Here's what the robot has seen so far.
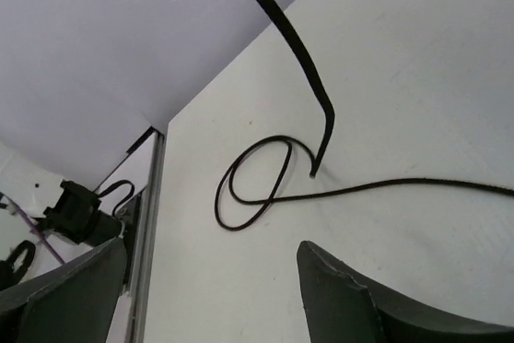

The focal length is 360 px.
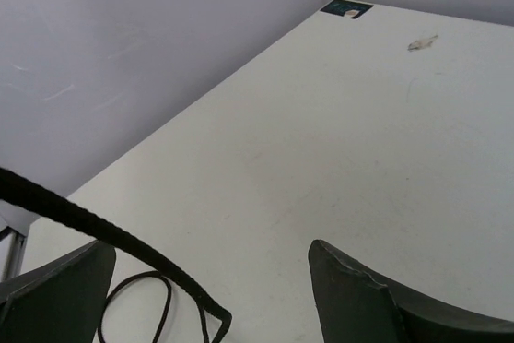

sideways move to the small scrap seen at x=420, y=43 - 9 inches to the right
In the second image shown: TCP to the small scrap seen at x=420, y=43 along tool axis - 13 inches
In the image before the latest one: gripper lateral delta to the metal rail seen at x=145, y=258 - 5 inches to the left
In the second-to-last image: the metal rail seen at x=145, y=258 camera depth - 22 inches
